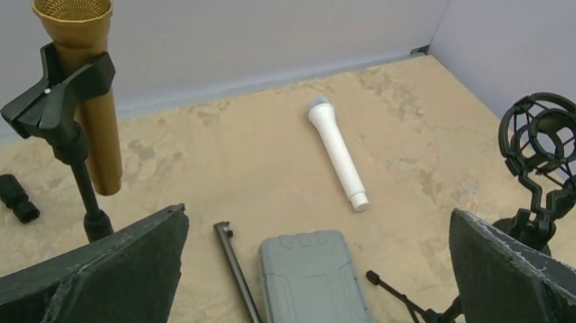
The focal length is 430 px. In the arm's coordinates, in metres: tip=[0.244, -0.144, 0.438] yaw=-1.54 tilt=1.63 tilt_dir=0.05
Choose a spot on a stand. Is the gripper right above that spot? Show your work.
Stand: pixel (38, 113)
Where the gripper would land: below the picture
Error right in the picture ≈ -0.184 m
Error up in the picture ≈ 0.140 m
Picture right, in the arm's axes = (cos(yaw), sin(yaw)) = (cos(-1.54), sin(-1.54)) = (0.031, -1.000)
Picture up, in the arm's axes = (-sin(yaw), cos(yaw)) = (1.000, 0.031)
Move = error right × picture right + error up × picture up = -0.184 × (0.031, -1.000) + 0.140 × (1.000, 0.031) = (0.134, 0.188) m
Goal = tip + move = (0.244, -0.144) + (0.134, 0.188) = (0.378, 0.044) m
Length of the move = √(0.134² + 0.188²) = 0.231 m
Lined up (within 0.02 m)? 0.231 ≥ 0.02, so no
